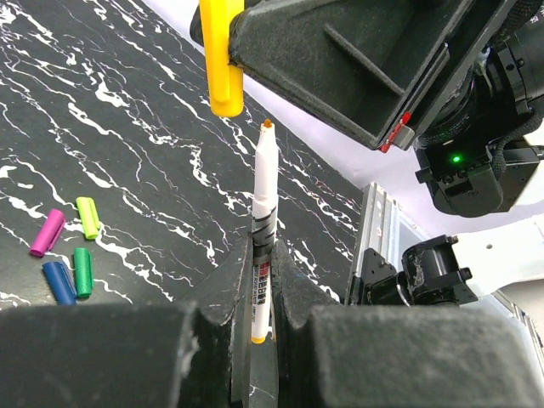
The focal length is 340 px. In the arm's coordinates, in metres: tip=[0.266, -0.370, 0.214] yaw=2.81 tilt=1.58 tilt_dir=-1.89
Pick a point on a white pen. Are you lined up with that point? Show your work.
White pen: at (265, 195)
Where the gripper would land if lowered vertically: (124, 356)
Error right in the picture ≈ -0.019 m (measured parallel to the ground, though from here the point appears right of the landing spot)
Error up in the picture ≈ 0.000 m
Picture right, in the arm's axes = (cos(yaw), sin(yaw)) = (cos(2.81), sin(2.81)) = (-0.946, 0.326)
Picture up, in the arm's axes = (-sin(yaw), cos(yaw)) = (-0.326, -0.946)
Move = error right * picture right + error up * picture up = -0.019 * (-0.946, 0.326) + 0.000 * (-0.326, -0.946) = (0.018, -0.006) m
Target = tip + move = (0.266, -0.370) + (0.018, -0.006) = (0.284, -0.376) m
Length of the move = sqrt(0.018^2 + (-0.006)^2) = 0.019 m
Lined up (within 0.02 m)? 0.019 < 0.02, so yes
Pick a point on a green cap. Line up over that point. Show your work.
Green cap: at (82, 255)
Where the gripper would land if lowered vertically: (124, 356)
Error right in the picture ≈ -0.061 m
Error up in the picture ≈ 0.069 m
Picture right, in the arm's axes = (cos(yaw), sin(yaw)) = (cos(2.81), sin(2.81)) = (-0.946, 0.326)
Picture up, in the arm's axes = (-sin(yaw), cos(yaw)) = (-0.326, -0.946)
Move = error right * picture right + error up * picture up = -0.061 * (-0.946, 0.326) + 0.069 * (-0.326, -0.946) = (0.035, -0.085) m
Target = tip + move = (0.266, -0.370) + (0.035, -0.085) = (0.301, -0.455) m
Length of the move = sqrt(0.035^2 + (-0.085)^2) = 0.092 m
Lined up to begin with (within 0.02 m)? 0.092 >= 0.02, so no
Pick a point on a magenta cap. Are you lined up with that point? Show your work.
Magenta cap: at (49, 233)
Where the gripper would land if lowered vertically: (124, 356)
Error right in the picture ≈ -0.091 m
Error up in the picture ≈ 0.080 m
Picture right, in the arm's axes = (cos(yaw), sin(yaw)) = (cos(2.81), sin(2.81)) = (-0.946, 0.326)
Picture up, in the arm's axes = (-sin(yaw), cos(yaw)) = (-0.326, -0.946)
Move = error right * picture right + error up * picture up = -0.091 * (-0.946, 0.326) + 0.080 * (-0.326, -0.946) = (0.060, -0.105) m
Target = tip + move = (0.266, -0.370) + (0.060, -0.105) = (0.326, -0.475) m
Length of the move = sqrt(0.060^2 + (-0.105)^2) = 0.121 m
Lined up (within 0.02 m)? 0.121 >= 0.02, so no
